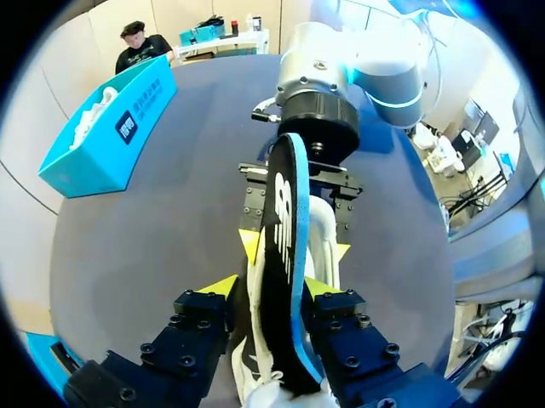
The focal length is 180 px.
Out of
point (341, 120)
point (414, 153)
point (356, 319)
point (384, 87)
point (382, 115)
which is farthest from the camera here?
point (414, 153)

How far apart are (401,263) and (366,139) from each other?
0.832 ft

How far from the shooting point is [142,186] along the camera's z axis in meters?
0.264

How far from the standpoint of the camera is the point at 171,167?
282 mm

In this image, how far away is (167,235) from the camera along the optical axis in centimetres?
22.9

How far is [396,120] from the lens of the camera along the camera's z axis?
217mm

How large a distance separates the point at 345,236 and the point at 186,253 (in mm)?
199

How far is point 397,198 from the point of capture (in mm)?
265

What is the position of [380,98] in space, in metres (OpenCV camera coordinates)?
(0.162, -0.163, 0.193)

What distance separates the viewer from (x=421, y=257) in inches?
8.61

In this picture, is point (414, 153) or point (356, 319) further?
point (414, 153)

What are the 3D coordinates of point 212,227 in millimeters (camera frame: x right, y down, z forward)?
(-80, 26, 238)

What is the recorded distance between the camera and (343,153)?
14.6 centimetres

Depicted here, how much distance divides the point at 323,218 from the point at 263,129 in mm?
257

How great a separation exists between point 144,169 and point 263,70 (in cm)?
47.1

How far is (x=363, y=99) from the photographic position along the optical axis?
0.405 meters

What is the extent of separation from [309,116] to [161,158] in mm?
297

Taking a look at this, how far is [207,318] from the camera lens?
7.0 cm

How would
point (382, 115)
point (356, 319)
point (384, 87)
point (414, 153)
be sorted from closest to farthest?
1. point (356, 319)
2. point (384, 87)
3. point (382, 115)
4. point (414, 153)

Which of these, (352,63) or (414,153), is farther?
(414,153)

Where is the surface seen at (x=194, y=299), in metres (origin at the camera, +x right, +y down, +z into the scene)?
(-0.040, 0.048, 0.080)

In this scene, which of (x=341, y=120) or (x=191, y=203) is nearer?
(x=341, y=120)

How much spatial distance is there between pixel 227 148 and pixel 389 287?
0.347 metres
